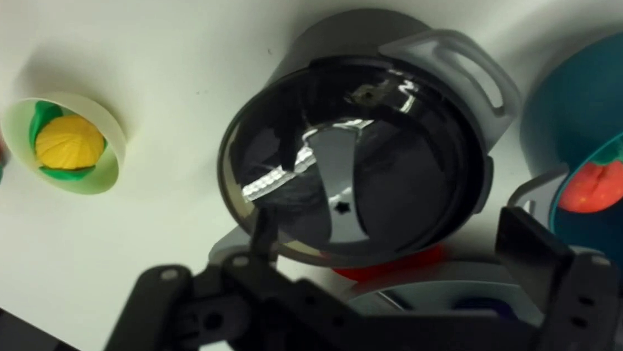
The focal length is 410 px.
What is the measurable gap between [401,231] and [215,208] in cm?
19.4

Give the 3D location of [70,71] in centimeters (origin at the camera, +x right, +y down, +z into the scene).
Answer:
(-16.5, -7.1, 27.5)

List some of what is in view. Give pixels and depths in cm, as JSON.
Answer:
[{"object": "lid", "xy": [405, 189], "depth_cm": 17.7}, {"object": "black pot", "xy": [357, 31], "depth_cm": 18.6}, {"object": "small bowl", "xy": [115, 159], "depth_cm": 27.9}]

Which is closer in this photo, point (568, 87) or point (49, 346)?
point (568, 87)

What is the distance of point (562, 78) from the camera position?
0.211 meters

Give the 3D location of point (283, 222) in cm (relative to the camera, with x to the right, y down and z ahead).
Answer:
(-1.3, 2.2, 19.3)

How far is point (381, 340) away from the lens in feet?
0.256

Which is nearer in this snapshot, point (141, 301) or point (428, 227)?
point (141, 301)

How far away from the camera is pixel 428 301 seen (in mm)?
355

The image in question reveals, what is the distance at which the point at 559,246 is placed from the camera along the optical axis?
0.421 feet

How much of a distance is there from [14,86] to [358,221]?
0.893ft

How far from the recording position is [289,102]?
160 mm

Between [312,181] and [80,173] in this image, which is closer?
[312,181]

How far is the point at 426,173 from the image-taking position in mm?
173

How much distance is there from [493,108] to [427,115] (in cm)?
2.7

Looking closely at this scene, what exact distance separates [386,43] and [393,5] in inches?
2.85

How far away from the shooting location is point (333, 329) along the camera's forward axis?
0.084 metres

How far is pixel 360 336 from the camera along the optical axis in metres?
0.080
